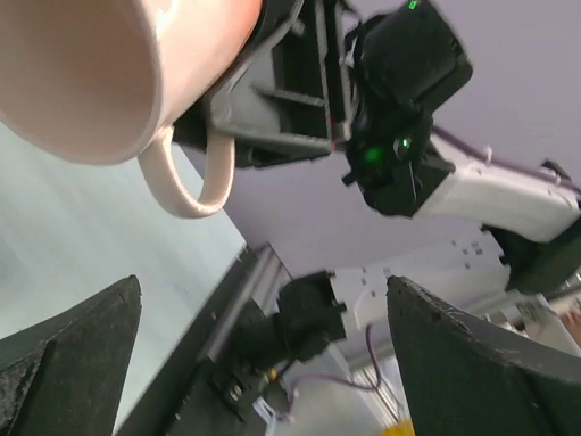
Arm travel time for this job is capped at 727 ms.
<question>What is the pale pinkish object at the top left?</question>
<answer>A mug</answer>
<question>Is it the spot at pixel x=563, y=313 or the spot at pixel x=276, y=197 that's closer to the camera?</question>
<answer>The spot at pixel x=276, y=197</answer>
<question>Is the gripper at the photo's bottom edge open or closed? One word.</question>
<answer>Open</answer>
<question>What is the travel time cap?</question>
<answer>727 ms</answer>
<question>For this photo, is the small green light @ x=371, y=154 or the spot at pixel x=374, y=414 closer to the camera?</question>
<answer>The small green light @ x=371, y=154</answer>
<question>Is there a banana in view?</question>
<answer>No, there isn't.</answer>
